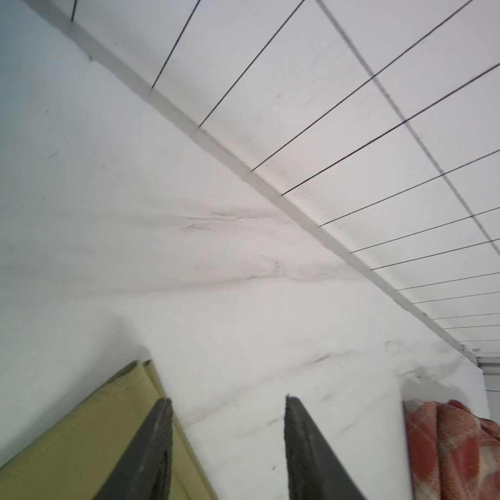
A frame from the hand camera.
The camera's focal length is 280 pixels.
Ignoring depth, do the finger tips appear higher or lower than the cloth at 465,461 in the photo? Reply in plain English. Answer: The finger tips are higher in the photo.
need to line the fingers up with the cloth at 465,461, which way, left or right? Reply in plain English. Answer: From the hand's current position, the cloth at 465,461 is to the right.
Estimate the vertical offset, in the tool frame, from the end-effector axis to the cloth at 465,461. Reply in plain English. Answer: For the arm to point straight at the cloth at 465,461, its up/down shift in the gripper's own frame is 10.9 inches down.
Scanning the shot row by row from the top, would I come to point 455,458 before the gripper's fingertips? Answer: No.
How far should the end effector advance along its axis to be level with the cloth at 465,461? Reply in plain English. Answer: The along-axis distance from the fingertips to the cloth at 465,461 works out to 5.2 inches.
